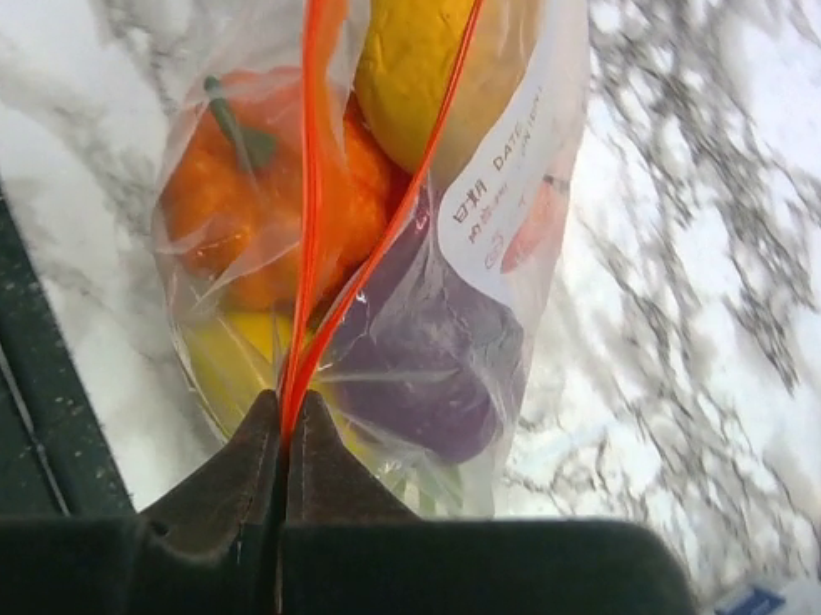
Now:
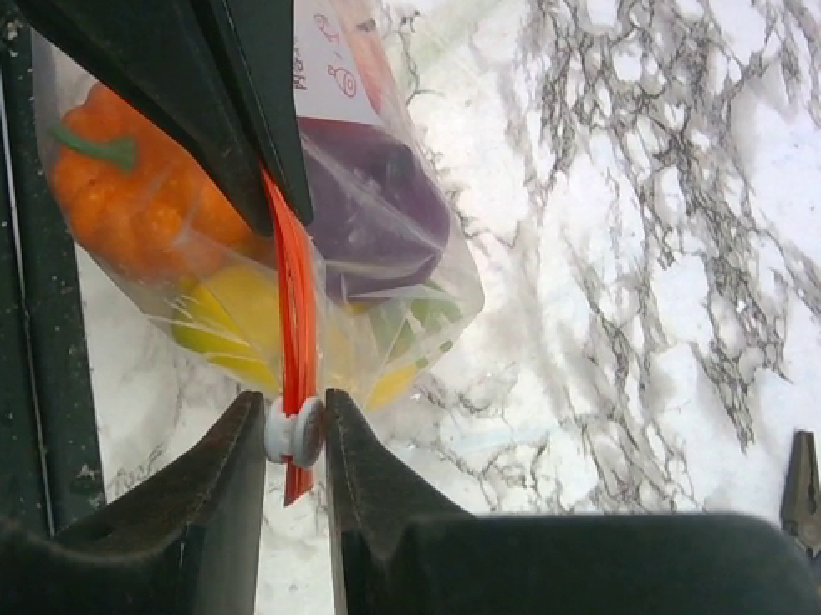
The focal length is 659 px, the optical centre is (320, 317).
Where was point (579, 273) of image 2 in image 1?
[602, 254]
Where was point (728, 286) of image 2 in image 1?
[747, 230]
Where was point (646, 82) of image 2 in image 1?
[629, 30]
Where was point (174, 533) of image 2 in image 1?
on the gripper
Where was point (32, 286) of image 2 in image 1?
[40, 420]
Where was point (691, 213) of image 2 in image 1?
[698, 160]
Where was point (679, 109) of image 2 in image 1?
[666, 50]
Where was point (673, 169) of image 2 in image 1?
[672, 118]
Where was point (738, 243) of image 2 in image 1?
[748, 181]
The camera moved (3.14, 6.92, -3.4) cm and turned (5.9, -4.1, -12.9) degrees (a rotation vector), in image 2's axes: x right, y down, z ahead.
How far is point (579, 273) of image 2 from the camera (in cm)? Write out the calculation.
Match in image 1: (602, 254)
Lens distortion: small
Without the rotation = (602, 254) rotated by (-5.9, 4.1, 12.9) degrees = (659, 393)
Disparity in y = 393 − 273 = 120 px
Pixels from centre = 393 − 317 = 76 px
Depth = (focal length × move down − pixels from centre × move ahead) ÷ disparity = (659 × 6.92 − 76 × (-3.4)) ÷ 120 = (4560.28 − (-258.4)) ÷ 120 = 4818.68 ÷ 120 = 40.2 cm
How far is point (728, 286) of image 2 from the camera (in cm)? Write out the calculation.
Match in image 1: (747, 230)
Lens distortion: small
Without the rotation = (747, 230) rotated by (-5.9, 4.1, 12.9) degrees = (818, 403)
Disparity in y = 403 − 286 = 117 px
Pixels from centre = 403 − 317 = 86 px
Depth = (focal length × move down − pixels from centre × move ahead) ÷ disparity = (659 × 6.92 − 86 × (-3.4)) ÷ 117 = (4560.28 − (-292.4)) ÷ 117 = 4852.68 ÷ 117 = 41.5 cm
